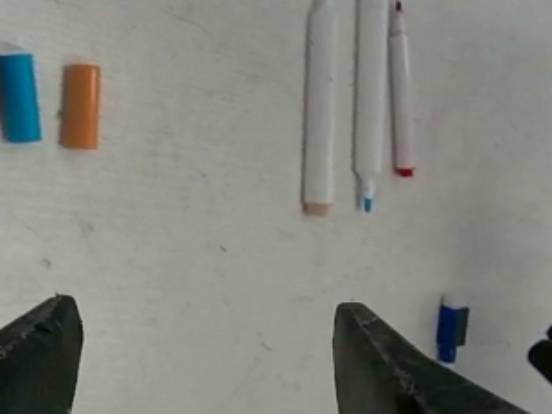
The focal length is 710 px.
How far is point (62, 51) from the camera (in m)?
0.257
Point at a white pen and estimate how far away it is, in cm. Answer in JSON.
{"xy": [324, 18], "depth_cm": 31.8}
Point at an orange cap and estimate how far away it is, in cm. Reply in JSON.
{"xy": [81, 78], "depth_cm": 25.6}
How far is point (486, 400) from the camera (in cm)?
9.1
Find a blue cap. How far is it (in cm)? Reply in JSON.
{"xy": [17, 87], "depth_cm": 24.0}
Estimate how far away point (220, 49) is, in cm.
29.6
